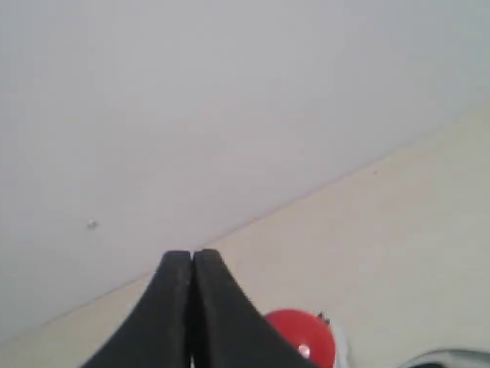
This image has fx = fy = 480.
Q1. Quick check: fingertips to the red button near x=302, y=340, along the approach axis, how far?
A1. approximately 20.6 centimetres

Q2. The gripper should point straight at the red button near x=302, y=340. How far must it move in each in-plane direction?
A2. right by 9.3 centimetres, then down by 20.1 centimetres

